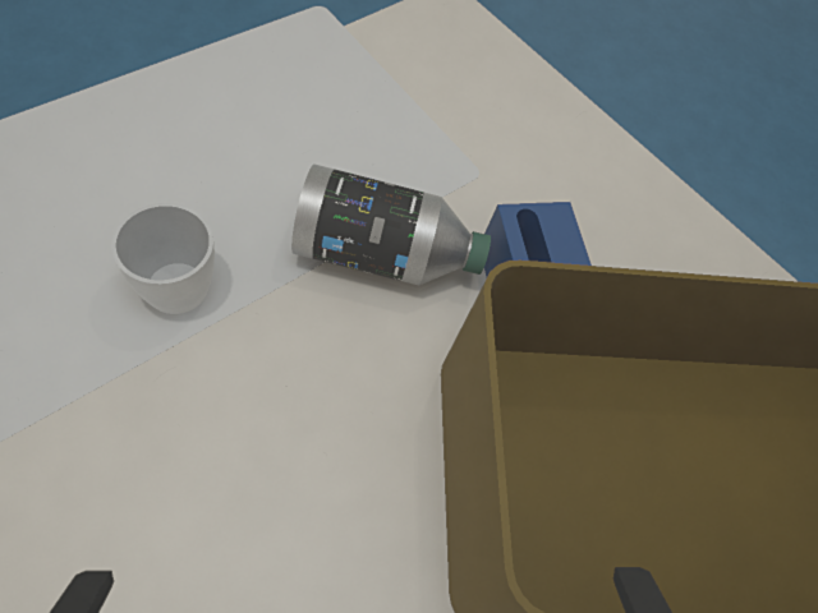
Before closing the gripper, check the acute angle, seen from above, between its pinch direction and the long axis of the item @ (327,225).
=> 11°.
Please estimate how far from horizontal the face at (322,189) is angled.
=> 6°.
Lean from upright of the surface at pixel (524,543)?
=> 90°.
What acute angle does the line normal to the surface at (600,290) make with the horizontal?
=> 0°.
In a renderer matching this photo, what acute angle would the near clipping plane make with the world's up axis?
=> 60°.
